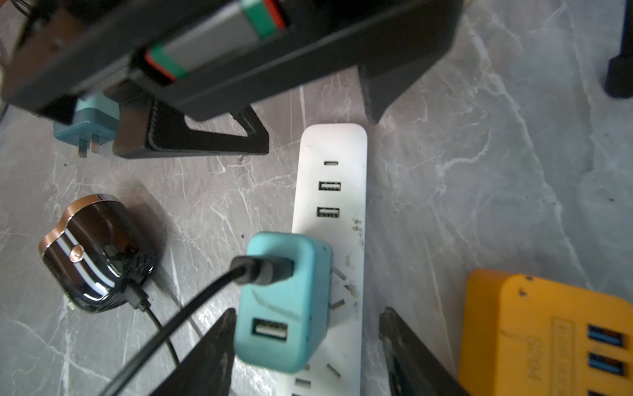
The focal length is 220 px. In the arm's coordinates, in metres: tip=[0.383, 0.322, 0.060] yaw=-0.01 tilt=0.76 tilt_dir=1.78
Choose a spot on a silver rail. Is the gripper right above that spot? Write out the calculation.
Silver rail: at (212, 37)
Where the gripper would land: (310, 320)
Offset right in the image: about -0.004 m
Offset up in the image: about 0.060 m
Image right, in the arm's axes = (cos(yaw), sin(yaw)) = (cos(-0.01), sin(-0.01)) = (1.000, -0.010)
Image up, in the arm's axes = (-sin(yaw), cos(yaw)) = (0.010, 1.000)
Move = offset right * image right + offset up * image up = -0.004 * (1.000, -0.010) + 0.060 * (0.010, 1.000) = (-0.003, 0.060) m
Goal = tip + move = (0.383, 0.322) + (-0.003, 0.060) = (0.380, 0.382) m
Length of the move = sqrt((-0.003)^2 + 0.060^2) = 0.060 m
Lined up (within 0.02 m)? 0.060 >= 0.02, so no
